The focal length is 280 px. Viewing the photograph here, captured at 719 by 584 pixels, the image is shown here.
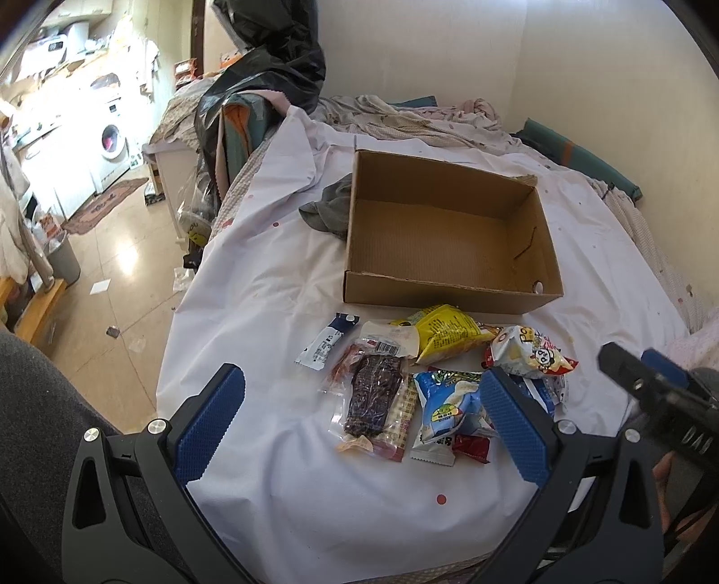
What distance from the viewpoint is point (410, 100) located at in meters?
1.48

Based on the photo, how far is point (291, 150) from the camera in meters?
0.56

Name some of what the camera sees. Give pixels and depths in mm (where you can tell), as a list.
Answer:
- grey cloth [330,207]: 456 mm
- yellow bag [443,335]: 269 mm
- open cardboard box [449,234]: 417 mm
- tiled floor [121,269]
- black plastic bag [269,67]: 656 mm
- small white sachet [325,341]: 283 mm

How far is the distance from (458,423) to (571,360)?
15.3 cm

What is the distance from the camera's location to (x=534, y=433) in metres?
0.06

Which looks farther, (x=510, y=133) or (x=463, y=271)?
(x=510, y=133)

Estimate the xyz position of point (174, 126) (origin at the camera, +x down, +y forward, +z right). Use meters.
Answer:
(-0.501, 0.602, -0.580)

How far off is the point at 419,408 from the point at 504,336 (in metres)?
0.12

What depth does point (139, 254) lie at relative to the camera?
1052 millimetres

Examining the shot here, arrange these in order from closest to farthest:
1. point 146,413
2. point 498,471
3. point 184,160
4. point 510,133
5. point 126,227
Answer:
point 498,471, point 146,413, point 184,160, point 126,227, point 510,133

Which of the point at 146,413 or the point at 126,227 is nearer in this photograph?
the point at 146,413

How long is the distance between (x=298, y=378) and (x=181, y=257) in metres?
1.11

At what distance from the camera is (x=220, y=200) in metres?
0.63

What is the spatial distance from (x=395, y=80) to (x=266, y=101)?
1.34 m

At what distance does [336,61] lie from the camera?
1286 millimetres

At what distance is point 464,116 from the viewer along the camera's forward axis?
1.01 metres

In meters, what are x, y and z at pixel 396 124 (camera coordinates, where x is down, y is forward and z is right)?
(-0.671, 0.988, 0.143)

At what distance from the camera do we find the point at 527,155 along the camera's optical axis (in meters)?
0.92
